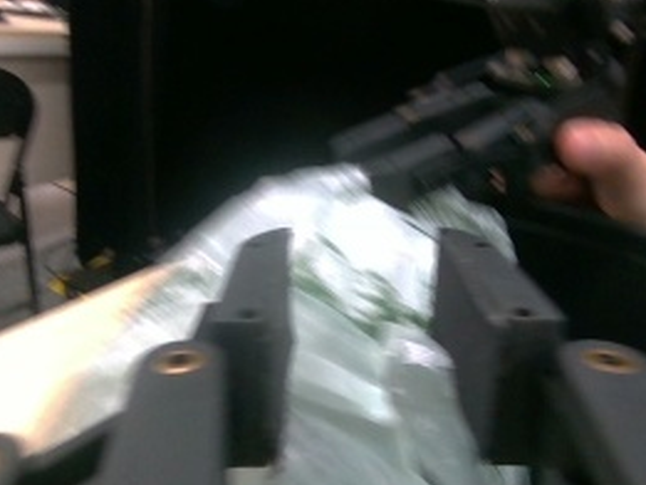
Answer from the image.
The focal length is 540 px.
**Question:** Which is closer to the camera if you compare the surface at 563,124 and the surface at 124,233?
**Answer:** surface at 563,124

**Question:** Checking: how far is the surface at 320,149 from my camera right now, in meters?
**Answer:** 1.37

**Question:** I'm trying to figure out if the surface at 384,152 or the surface at 347,53 is closer to the camera. Which?
**Answer:** surface at 384,152

**Question:** Find the real distance, not the image one, between the surface at 382,50 and the surface at 498,189. Measure in meters.
**Answer:** 1.04

